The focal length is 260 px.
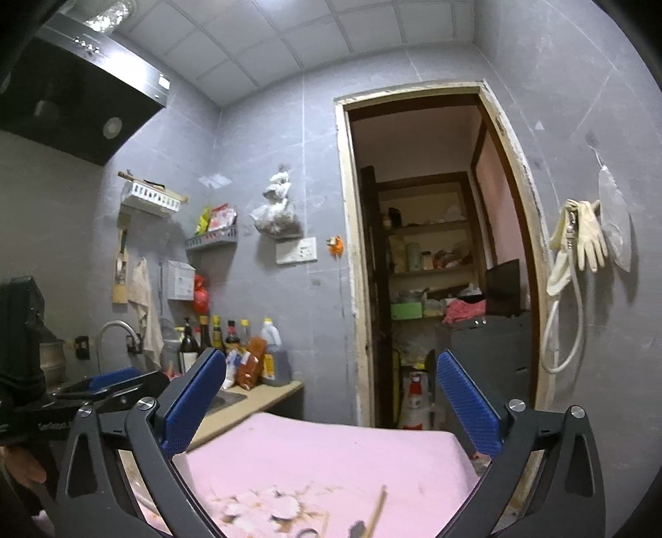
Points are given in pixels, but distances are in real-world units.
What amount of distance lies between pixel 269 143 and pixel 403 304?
1469 mm

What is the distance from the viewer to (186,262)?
1.061 meters

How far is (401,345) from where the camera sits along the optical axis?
2007mm

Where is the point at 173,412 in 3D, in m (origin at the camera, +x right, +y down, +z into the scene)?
(-0.051, 0.044, 0.063)

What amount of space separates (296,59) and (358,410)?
5.567 ft

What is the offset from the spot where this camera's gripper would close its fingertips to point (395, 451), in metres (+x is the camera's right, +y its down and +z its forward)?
(0.121, 0.283, 0.244)

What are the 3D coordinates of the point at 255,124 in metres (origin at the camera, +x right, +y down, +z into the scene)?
(-0.393, -0.813, 1.150)

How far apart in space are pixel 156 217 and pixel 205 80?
0.895 metres

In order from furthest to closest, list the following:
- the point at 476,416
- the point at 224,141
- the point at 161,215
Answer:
1. the point at 224,141
2. the point at 161,215
3. the point at 476,416

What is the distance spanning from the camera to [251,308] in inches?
40.05

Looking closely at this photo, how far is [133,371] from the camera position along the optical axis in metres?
0.193

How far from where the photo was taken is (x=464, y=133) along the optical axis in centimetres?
161.0

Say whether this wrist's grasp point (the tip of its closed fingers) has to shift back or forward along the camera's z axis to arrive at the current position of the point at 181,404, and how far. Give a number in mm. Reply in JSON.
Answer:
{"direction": "back", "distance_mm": 62}

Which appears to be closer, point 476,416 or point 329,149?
point 476,416

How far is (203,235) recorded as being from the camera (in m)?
1.024

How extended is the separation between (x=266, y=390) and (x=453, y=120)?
207.7 cm

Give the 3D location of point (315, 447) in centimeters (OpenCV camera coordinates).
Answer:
(-2.4, 33.0, 41.2)

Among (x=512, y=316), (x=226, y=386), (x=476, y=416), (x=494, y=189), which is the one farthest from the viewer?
(x=494, y=189)

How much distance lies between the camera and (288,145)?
105.1 centimetres

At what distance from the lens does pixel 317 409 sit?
0.881m

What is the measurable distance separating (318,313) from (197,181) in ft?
3.031

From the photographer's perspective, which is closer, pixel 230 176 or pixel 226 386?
pixel 226 386

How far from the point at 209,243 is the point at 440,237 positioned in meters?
1.813

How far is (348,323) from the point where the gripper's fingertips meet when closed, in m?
0.768

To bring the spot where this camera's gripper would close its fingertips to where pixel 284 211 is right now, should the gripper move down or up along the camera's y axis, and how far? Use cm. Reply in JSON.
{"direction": "up", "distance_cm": 27.7}

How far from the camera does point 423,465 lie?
0.312m

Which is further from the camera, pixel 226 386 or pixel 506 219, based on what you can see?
pixel 506 219
